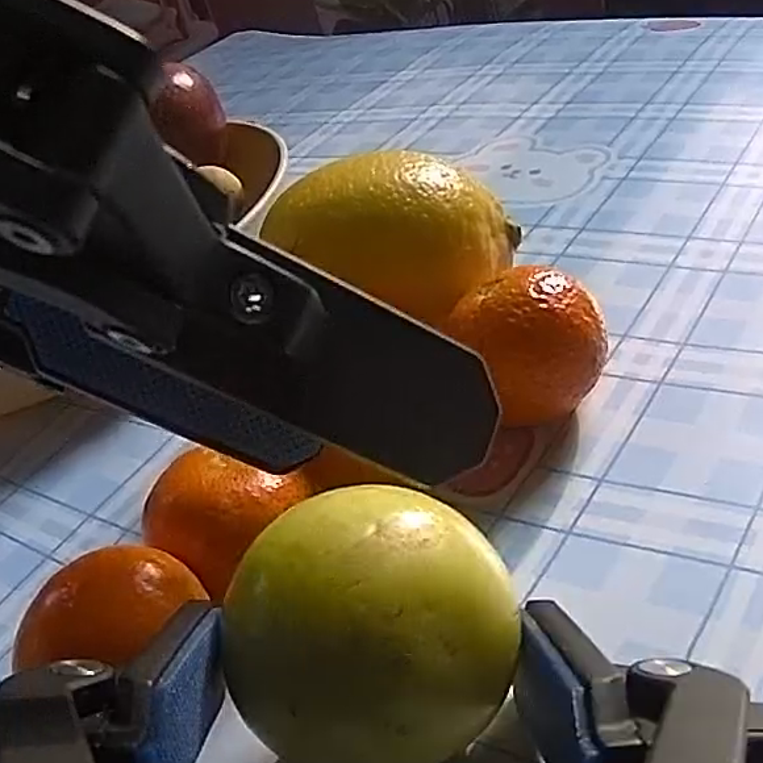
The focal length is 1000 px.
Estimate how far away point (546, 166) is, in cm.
34.0
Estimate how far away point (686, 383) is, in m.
0.233
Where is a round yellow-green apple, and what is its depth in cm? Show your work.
Location: (372, 633)
Endpoints: (221, 634), (520, 634)
Apparent size = 520 − 221 = 299 px
Physical size ≈ 3.9 cm
Distance = focal length × physical size / apparent size = 1000 × 3.9 / 299 = 13.0 cm
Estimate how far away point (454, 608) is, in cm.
12.4
